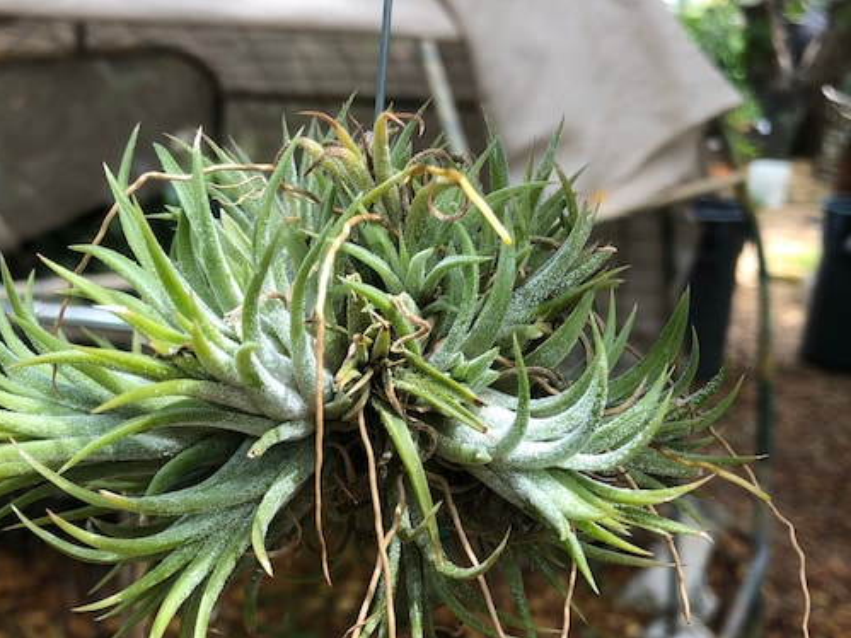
The z-distance from the camera to the black plastic pot at x=715, y=277 is 10.1 ft.
Between point x=36, y=115 and the metal pole at x=442, y=98, the greater distance from the camera belongs to point x=36, y=115.
Of point x=567, y=418 and point x=75, y=222, the one with the larger depth is point x=75, y=222.
Going straight from the metal pole at x=442, y=98 to the black plastic pot at x=715, y=277 covers 5.3 ft.
In this image, the depth of point x=802, y=413 is roughly 10.4 ft.
In the real scene, point x=567, y=418 and point x=36, y=115 are separated by 4.9 ft, point to point.
